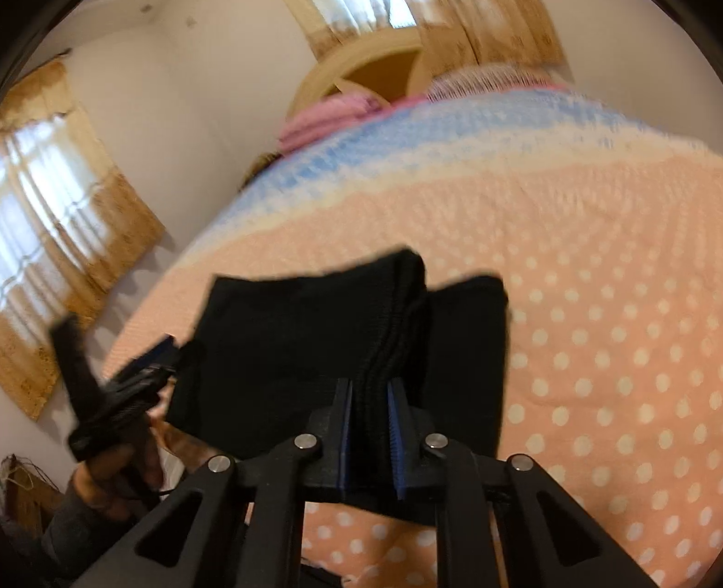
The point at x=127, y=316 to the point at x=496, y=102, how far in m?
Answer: 2.12 m
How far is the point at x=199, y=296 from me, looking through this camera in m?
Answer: 0.50 m
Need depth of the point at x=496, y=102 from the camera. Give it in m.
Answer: 0.70 m
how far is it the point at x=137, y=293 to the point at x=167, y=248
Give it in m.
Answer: 0.38 m
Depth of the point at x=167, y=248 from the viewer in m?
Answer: 1.59 m
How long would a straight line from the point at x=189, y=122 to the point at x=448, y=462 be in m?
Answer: 2.61 m
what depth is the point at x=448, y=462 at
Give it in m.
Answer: 0.06 m
